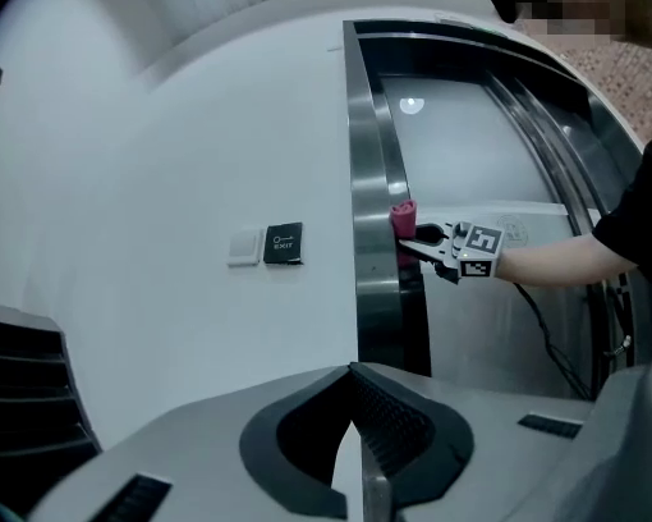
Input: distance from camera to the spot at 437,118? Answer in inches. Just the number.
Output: 27
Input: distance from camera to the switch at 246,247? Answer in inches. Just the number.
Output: 18
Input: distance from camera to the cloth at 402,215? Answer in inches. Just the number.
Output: 13
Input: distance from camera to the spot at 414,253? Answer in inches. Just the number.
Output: 14
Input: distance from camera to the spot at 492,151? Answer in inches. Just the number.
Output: 23
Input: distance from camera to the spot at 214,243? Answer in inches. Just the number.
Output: 19
